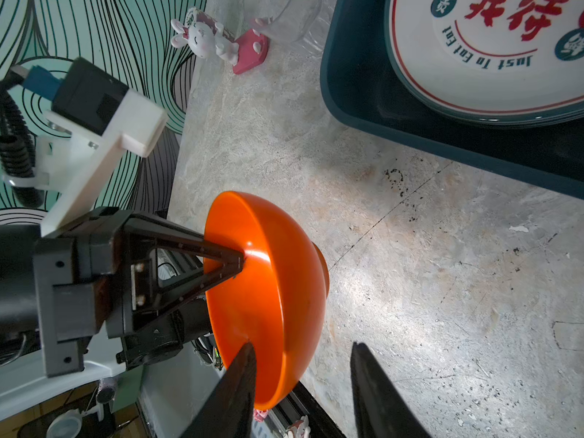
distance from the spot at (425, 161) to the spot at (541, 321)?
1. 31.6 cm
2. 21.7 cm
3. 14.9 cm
3
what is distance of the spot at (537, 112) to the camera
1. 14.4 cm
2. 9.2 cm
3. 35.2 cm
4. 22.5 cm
1
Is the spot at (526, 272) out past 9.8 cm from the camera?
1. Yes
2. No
1
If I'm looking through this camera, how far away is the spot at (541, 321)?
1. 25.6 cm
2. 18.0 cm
2
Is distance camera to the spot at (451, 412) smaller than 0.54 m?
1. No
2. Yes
2
